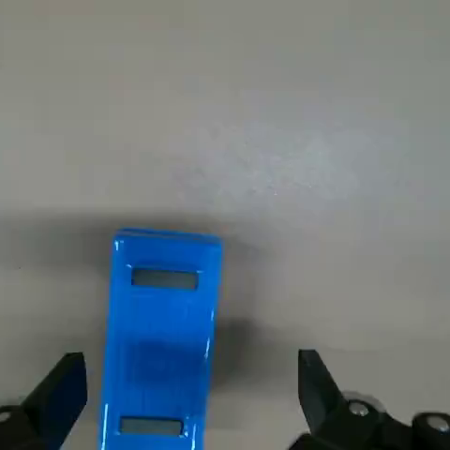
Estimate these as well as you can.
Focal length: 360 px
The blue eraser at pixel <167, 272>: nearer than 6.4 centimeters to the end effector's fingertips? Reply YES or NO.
YES
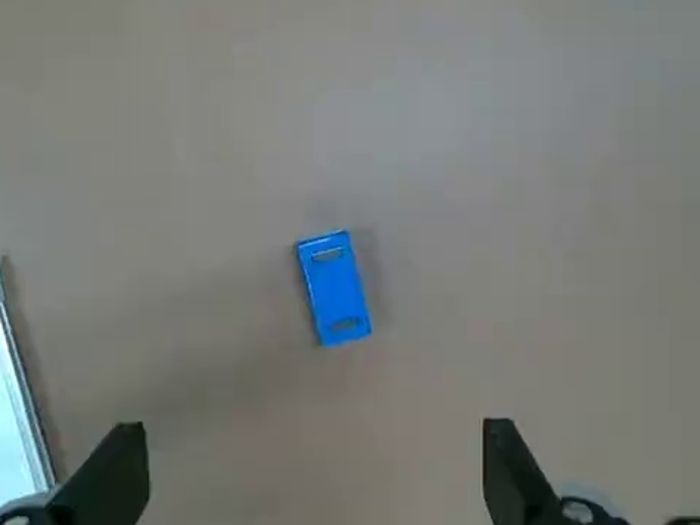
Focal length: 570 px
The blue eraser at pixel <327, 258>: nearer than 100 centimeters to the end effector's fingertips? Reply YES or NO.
YES
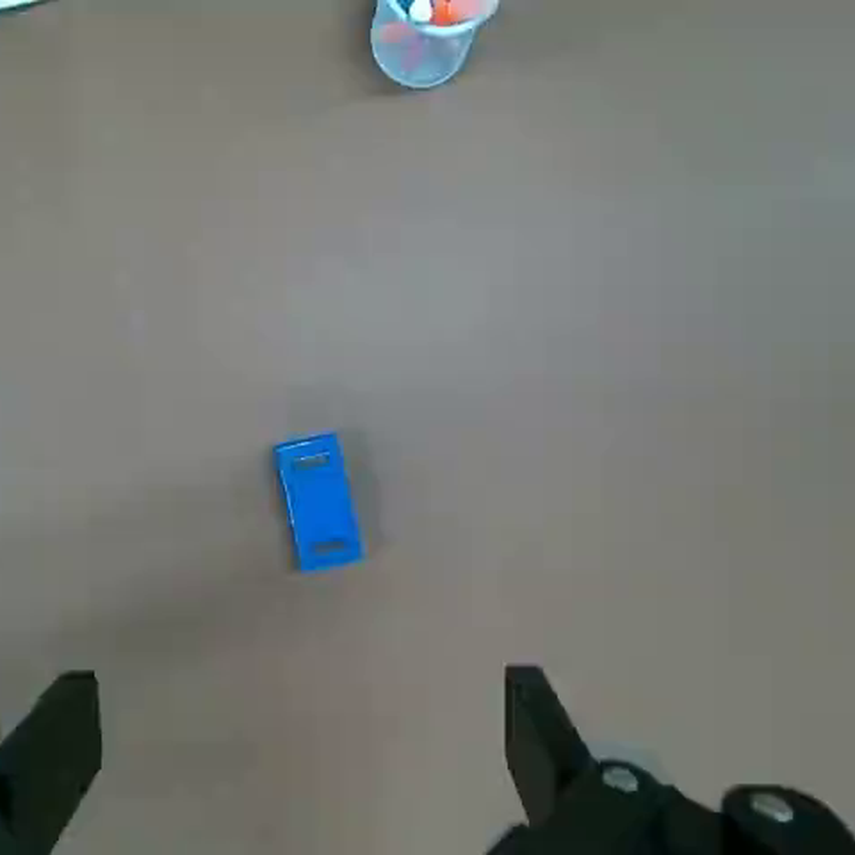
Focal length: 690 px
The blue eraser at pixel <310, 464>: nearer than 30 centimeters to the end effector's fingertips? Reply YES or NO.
NO
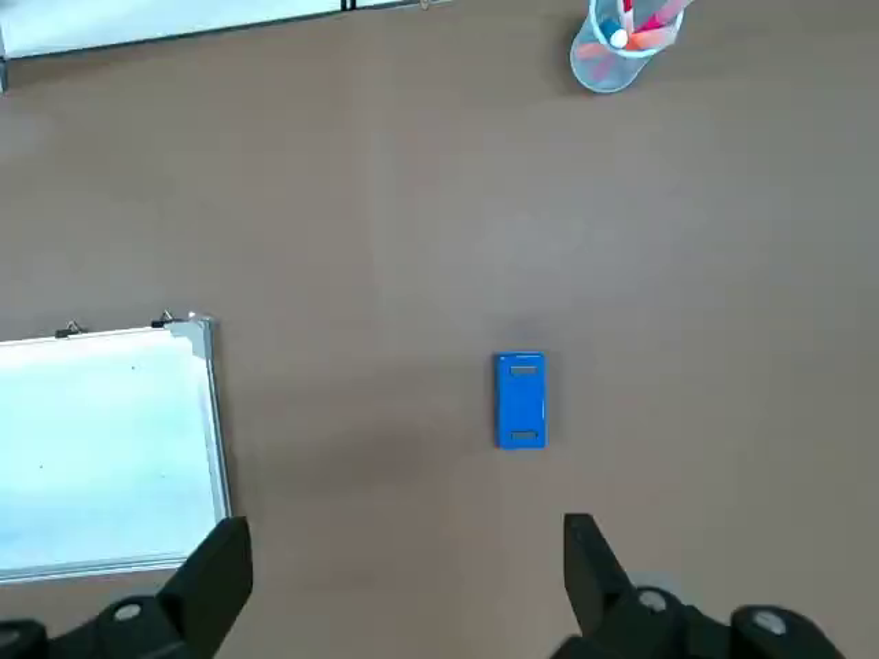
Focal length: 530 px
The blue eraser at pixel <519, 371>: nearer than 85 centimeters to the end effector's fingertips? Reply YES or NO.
YES
